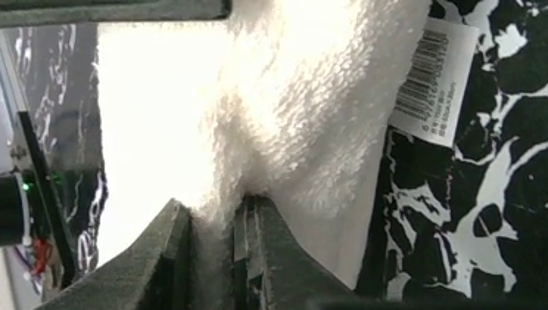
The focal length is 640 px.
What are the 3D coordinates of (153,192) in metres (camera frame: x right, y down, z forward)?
(-0.027, 0.008, 0.143)

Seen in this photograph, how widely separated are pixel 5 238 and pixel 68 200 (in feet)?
0.30

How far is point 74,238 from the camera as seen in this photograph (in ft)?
1.54

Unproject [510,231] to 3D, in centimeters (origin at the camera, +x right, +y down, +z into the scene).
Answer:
(5.3, 1.7, 14.6)

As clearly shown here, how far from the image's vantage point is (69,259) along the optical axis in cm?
49.1

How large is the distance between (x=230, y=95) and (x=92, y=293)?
0.06 m

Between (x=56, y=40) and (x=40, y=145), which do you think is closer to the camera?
(x=56, y=40)

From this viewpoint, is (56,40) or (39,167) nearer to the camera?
(56,40)

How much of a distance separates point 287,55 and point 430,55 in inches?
1.87

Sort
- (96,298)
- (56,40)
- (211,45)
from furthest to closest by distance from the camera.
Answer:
(56,40) > (211,45) > (96,298)

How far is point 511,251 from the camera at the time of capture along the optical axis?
0.15 meters

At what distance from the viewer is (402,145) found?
0.17 meters

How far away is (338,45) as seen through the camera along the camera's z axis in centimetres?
13.1

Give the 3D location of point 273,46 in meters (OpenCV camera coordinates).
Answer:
(0.000, -0.022, 0.132)

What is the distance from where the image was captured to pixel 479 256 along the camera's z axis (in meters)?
0.15

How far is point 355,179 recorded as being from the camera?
5.99 inches

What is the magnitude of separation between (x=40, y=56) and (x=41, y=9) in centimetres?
42.4

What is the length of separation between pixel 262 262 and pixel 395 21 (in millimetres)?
62

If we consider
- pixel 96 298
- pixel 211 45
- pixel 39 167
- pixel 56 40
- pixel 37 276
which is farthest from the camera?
pixel 37 276

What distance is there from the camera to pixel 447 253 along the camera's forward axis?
6.41 inches

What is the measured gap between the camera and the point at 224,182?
5.39 inches

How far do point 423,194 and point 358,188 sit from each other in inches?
0.90

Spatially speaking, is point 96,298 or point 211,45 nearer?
point 96,298
